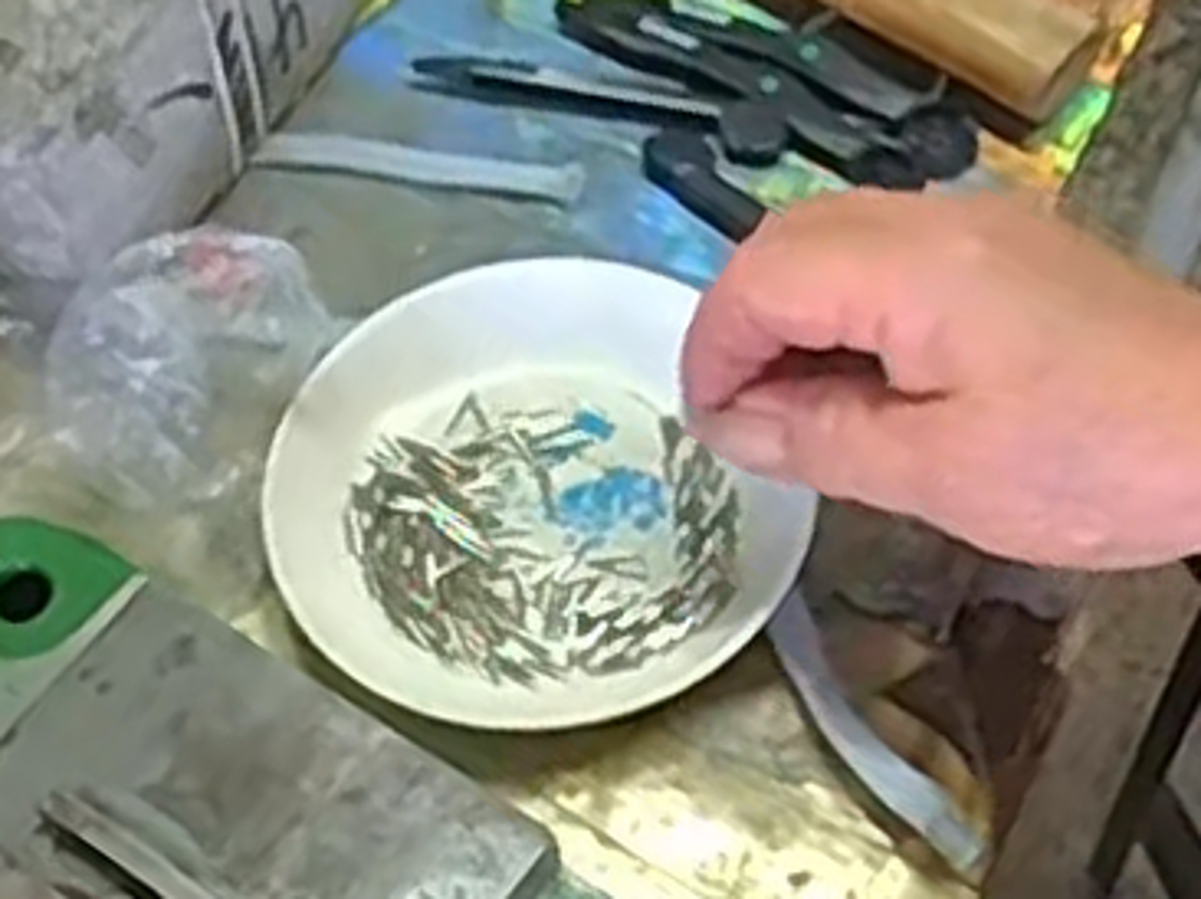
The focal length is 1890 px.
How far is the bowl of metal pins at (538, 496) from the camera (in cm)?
42.3
